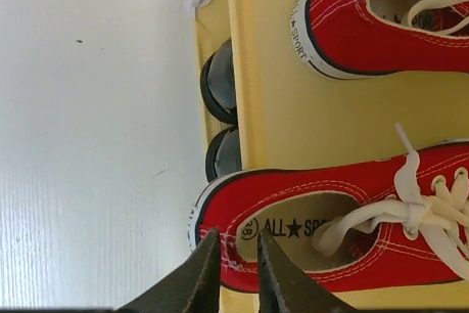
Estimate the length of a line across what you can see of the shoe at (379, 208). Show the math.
Actual size ≈ 6.6 cm
Endpoints: (376, 160), (386, 286)
Size in pixels = √((386 − 376)² + (286 − 160)²) = 126 px
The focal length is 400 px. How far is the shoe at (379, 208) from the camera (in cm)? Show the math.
Depth = focal length × actual size ÷ size in pixels = 400 × 6.6 ÷ 126 = 21.0 cm
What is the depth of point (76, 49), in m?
0.365
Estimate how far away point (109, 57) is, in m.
0.371
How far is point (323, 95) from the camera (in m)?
0.243
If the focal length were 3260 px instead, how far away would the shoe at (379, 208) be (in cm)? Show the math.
Depth = focal length × actual size ÷ size in pixels = 3260 × 6.6 ÷ 126 = 170.8 cm
